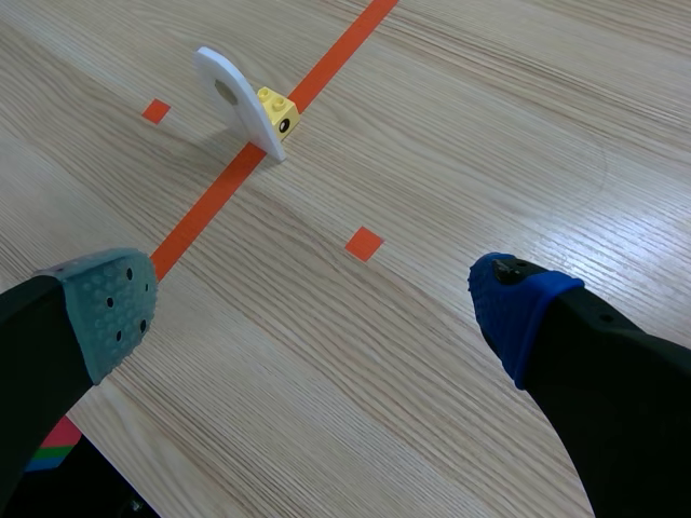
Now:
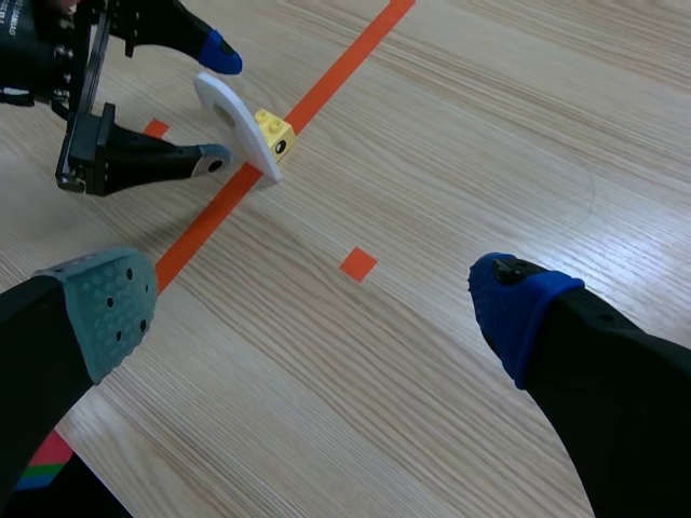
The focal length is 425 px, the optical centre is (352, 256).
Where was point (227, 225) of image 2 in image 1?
[231, 205]
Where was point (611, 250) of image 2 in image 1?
[623, 227]
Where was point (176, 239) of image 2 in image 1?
[179, 220]
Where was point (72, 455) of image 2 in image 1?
[81, 438]
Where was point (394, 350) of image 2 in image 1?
[402, 330]
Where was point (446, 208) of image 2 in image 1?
[454, 186]
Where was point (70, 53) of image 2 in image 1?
moved
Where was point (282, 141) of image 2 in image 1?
[286, 120]
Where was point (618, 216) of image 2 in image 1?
[630, 192]
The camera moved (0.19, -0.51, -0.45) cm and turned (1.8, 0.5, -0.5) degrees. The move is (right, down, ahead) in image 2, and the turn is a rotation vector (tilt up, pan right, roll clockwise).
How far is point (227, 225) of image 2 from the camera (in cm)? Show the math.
Same point in image 1: (231, 205)
Lens distortion: small
Corrected for the turn = (231, 205) rotated by (-1.8, -0.5, 0.5) degrees = (228, 217)
Disparity in y = 217 - 225 = -8 px, too small to triangulate
Depth ~ 31.9 cm
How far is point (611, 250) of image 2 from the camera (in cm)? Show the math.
Same point in image 1: (623, 227)
Lens distortion: small
Corrected for the turn = (623, 227) rotated by (-1.8, -0.5, 0.5) degrees = (618, 243)
Disparity in x = 618 - 611 = 7 px, too small to triangulate
Depth ~ 27.8 cm
